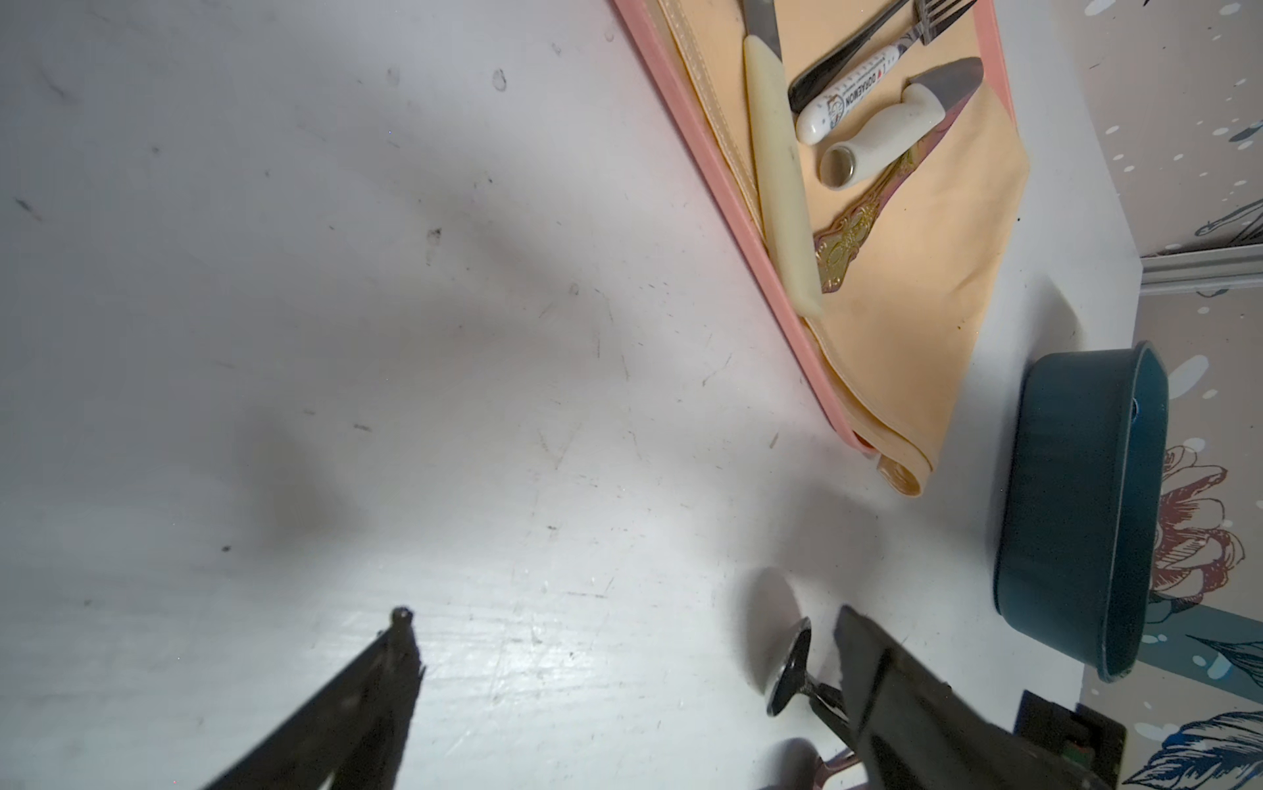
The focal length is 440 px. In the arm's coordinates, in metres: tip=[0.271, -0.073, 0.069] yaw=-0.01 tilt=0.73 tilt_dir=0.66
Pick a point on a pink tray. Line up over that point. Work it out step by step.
Pink tray: at (655, 51)
Where the gripper would land: (527, 549)
Gap right in the picture ≈ 0.042 m
Gap up in the picture ≈ 0.153 m
Picture right, in the arm's axes = (cos(yaw), sin(yaw)) = (cos(-0.01), sin(-0.01)) = (1.000, -0.010)
Picture up, in the arm's axes = (-sin(yaw), cos(yaw)) = (0.010, 1.000)
Move = gap right × picture right + gap up × picture up = 0.042 × (1.000, -0.010) + 0.153 × (0.010, 1.000) = (0.044, 0.153) m
Goal = tip + move = (0.271, -0.073) + (0.044, 0.153) = (0.315, 0.080) m
Length of the move = √(0.044² + 0.153²) = 0.159 m
Lined up to begin with (within 0.02 m)? 0.159 ≥ 0.02, so no
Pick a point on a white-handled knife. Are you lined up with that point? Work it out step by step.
White-handled knife: at (778, 171)
Where the gripper would land: (527, 549)
Gap right in the picture ≈ 0.097 m
Gap up in the picture ≈ 0.126 m
Picture right, in the arm's axes = (cos(yaw), sin(yaw)) = (cos(-0.01), sin(-0.01)) = (1.000, -0.010)
Picture up, in the arm's axes = (-sin(yaw), cos(yaw)) = (0.010, 1.000)
Move = gap right × picture right + gap up × picture up = 0.097 × (1.000, -0.010) + 0.126 × (0.010, 1.000) = (0.098, 0.125) m
Goal = tip + move = (0.271, -0.073) + (0.098, 0.125) = (0.369, 0.052) m
Length of the move = √(0.098² + 0.125²) = 0.159 m
Lined up (within 0.02 m)? 0.159 ≥ 0.02, so no
